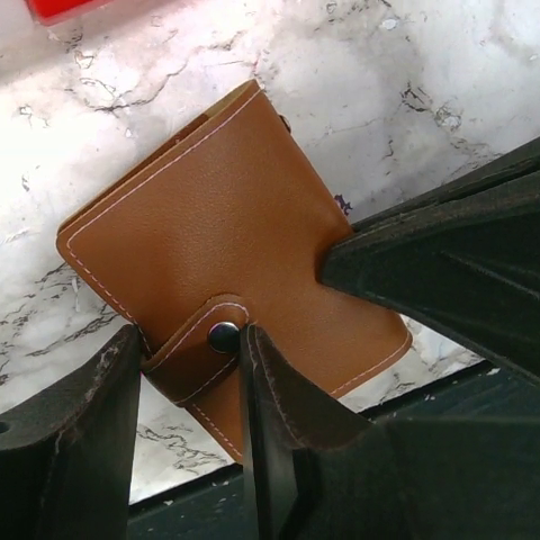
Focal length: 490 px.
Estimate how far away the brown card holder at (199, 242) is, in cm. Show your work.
True size ≈ 7.2 cm
Opposite edges: (145, 343), (339, 208)
Size in pixels = √((339 − 145)² + (343 − 208)²) = 236 px
Distance from the camera = focal length × true size / size in pixels = 490 × 7.2 / 236 = 14.9 cm
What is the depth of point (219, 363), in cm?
14.7
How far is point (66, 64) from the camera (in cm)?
14.9
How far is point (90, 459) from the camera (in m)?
0.08
